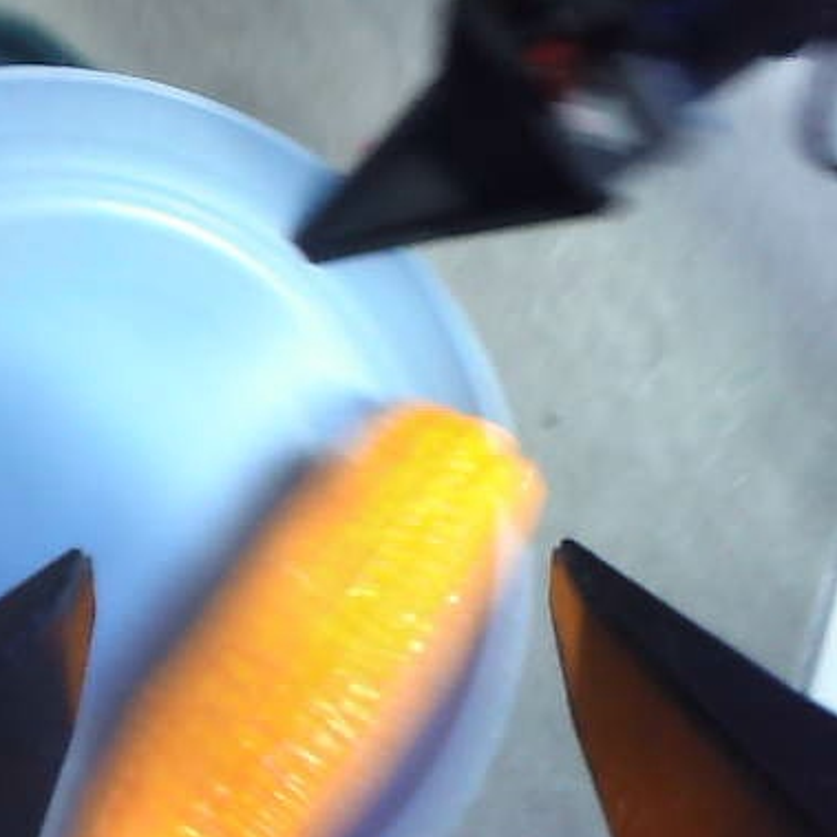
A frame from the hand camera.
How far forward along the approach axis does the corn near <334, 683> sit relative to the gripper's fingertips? 78 millimetres
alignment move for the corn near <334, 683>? right: 1 millimetre, down: 81 millimetres
